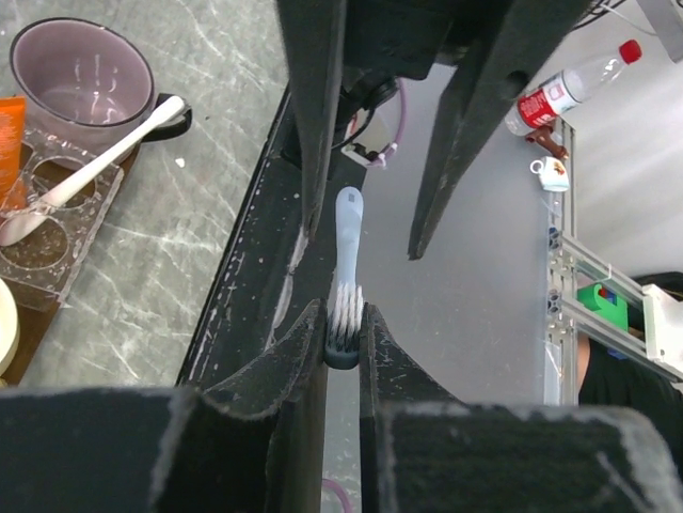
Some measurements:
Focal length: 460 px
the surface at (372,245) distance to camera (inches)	23
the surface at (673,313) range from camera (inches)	33
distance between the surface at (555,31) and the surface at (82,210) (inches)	12
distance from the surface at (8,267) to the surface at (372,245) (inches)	15
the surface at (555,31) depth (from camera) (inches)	5
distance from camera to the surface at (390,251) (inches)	23
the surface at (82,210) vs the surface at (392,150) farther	surface at (392,150)
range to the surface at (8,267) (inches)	12
